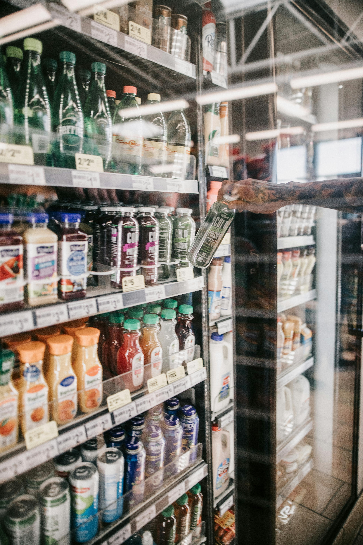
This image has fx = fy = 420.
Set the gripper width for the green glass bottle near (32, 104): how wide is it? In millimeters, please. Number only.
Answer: 68
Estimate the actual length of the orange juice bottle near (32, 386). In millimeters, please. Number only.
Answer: 172
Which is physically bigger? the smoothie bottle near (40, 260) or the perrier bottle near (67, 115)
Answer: perrier bottle
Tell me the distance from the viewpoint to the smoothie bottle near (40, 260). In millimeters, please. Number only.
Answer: 818
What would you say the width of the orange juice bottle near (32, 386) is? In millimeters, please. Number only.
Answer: 56
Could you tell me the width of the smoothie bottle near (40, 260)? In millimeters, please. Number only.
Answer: 65
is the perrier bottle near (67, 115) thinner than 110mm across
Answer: Yes.
